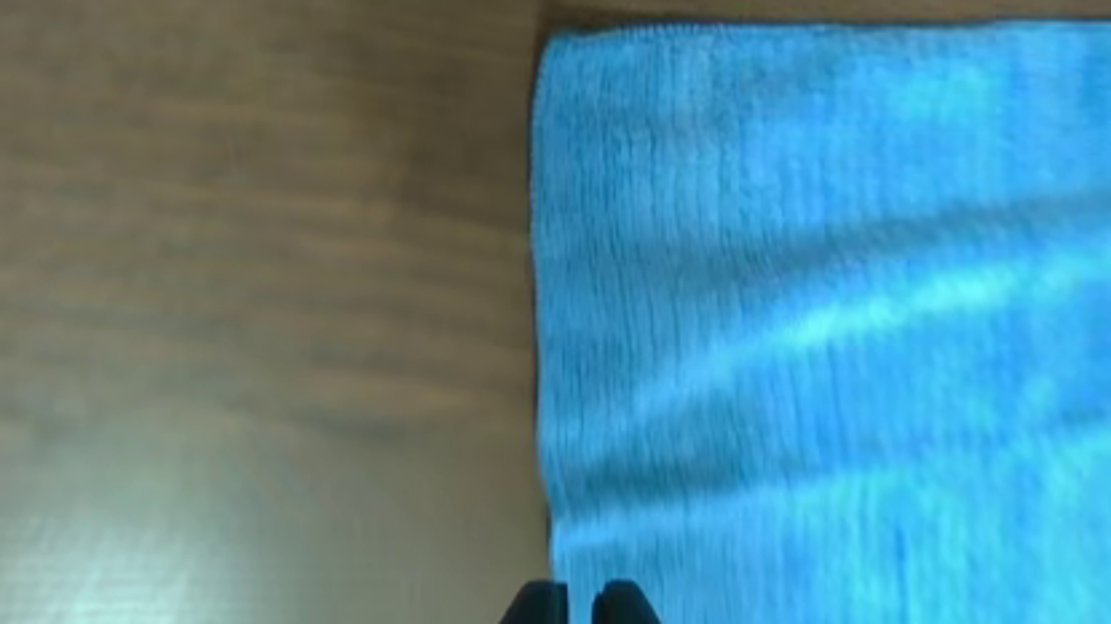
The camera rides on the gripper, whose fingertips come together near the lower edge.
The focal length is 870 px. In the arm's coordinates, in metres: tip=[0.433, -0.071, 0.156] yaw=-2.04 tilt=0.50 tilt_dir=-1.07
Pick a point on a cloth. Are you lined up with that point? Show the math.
Cloth: at (916, 245)
Spot straight below the gripper: (400, 403)
Error right in the picture ≈ 0.175 m
Error up in the picture ≈ 0.048 m
Picture right, in the arm's axes = (cos(yaw), sin(yaw)) = (cos(-2.04), sin(-2.04)) = (-0.452, -0.892)
Picture up, in the arm's axes = (-sin(yaw), cos(yaw)) = (0.892, -0.452)
Move = error right × picture right + error up × picture up = 0.175 × (-0.452, -0.892) + 0.048 × (0.892, -0.452) = (-0.036, -0.178) m
New position = tip + move = (0.433, -0.071) + (-0.036, -0.178) = (0.397, -0.249) m
Length of the move = √((-0.036)² + (-0.178)²) = 0.182 m
Lined up (within 0.02 m)? 0.182 ≥ 0.02, so no
